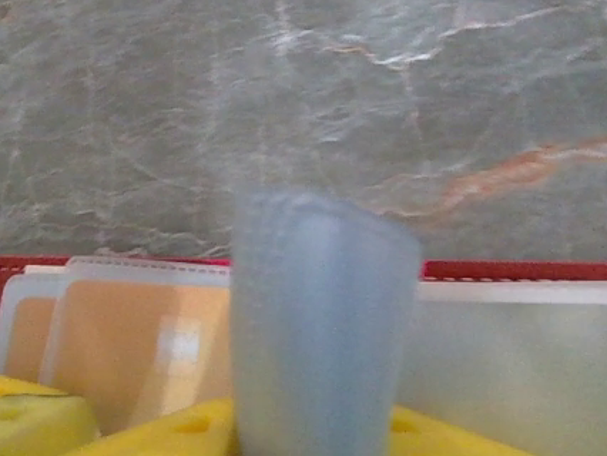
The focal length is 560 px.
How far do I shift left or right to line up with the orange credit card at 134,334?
1.3 inches to the left
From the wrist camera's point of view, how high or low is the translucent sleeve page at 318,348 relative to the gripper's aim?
1.0 inches up
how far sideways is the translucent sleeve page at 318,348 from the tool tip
0.1 inches to the right
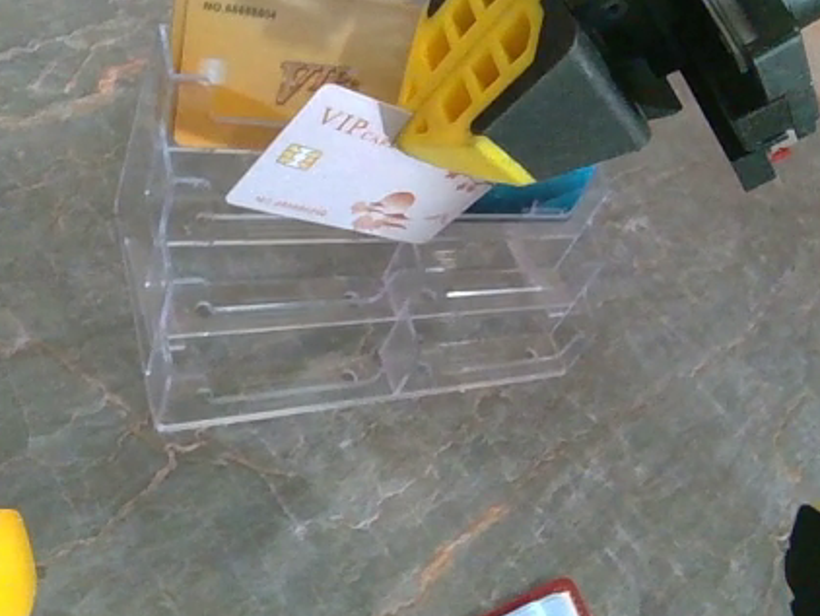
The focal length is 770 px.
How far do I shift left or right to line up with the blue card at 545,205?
2.4 inches to the right
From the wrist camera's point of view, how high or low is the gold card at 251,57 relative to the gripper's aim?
0.9 inches up
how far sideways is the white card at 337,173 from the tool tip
0.9 inches to the left
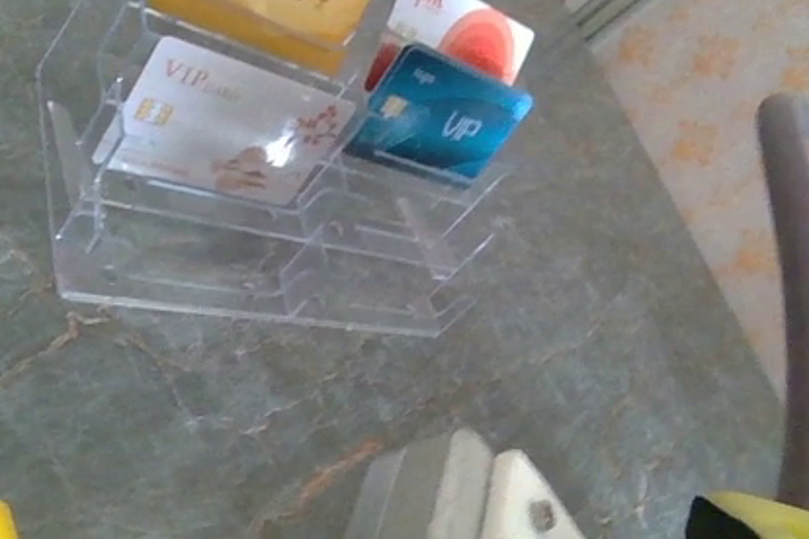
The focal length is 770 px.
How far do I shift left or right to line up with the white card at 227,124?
1.7 inches to the left
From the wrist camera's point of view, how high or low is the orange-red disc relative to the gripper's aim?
0.6 inches up
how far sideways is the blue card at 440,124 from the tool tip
1.6 inches to the right
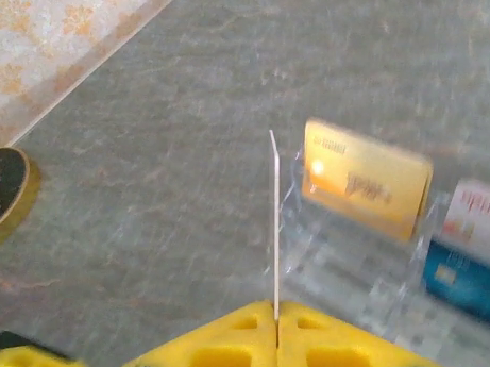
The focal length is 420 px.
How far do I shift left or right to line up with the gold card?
2.2 inches to the right
